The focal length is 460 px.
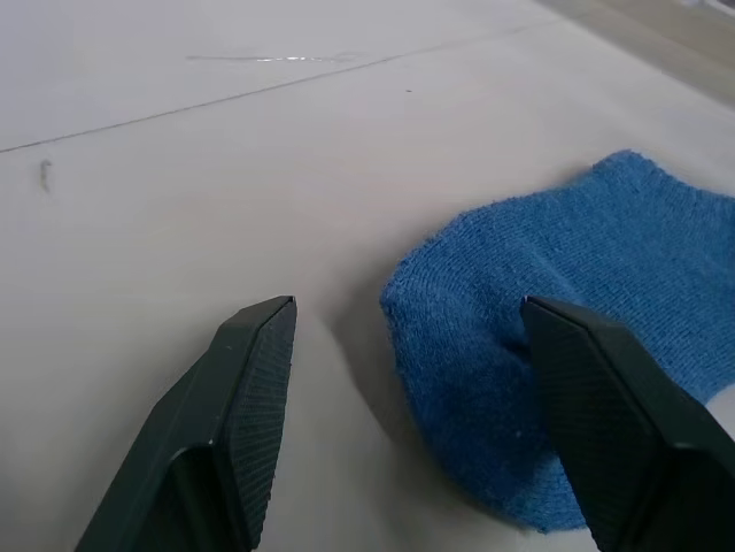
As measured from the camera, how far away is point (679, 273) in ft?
0.436

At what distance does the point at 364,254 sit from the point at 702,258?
10.7 centimetres

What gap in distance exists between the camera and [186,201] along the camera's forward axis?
0.377ft

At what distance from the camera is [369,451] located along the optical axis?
85mm

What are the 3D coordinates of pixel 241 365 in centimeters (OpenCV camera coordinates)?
(-2.0, 1.4, 7.3)

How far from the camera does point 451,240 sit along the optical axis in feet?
0.385

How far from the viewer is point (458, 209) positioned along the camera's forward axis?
0.134 meters

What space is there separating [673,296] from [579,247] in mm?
29

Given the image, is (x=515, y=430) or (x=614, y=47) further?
(x=614, y=47)

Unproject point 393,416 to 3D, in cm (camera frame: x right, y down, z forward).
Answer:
(0.5, 2.8, 9.1)

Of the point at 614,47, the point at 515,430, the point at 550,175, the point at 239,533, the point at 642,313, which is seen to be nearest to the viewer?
the point at 239,533

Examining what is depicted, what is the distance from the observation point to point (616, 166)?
0.153 m

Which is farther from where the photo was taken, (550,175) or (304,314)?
(550,175)

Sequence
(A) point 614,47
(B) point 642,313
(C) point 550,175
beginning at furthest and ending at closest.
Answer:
(A) point 614,47
(C) point 550,175
(B) point 642,313

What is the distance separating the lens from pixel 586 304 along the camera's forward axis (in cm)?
12.1

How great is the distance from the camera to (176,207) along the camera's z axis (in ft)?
0.370

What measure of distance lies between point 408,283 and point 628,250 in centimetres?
7.6

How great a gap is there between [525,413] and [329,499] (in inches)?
1.65

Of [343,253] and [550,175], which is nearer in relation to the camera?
[343,253]

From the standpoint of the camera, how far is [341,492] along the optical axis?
0.080 m

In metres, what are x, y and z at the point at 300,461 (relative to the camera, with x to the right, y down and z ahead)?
(-0.012, 0.033, 0.081)

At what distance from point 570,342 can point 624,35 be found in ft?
0.983

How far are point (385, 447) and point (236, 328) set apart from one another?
1.43 inches
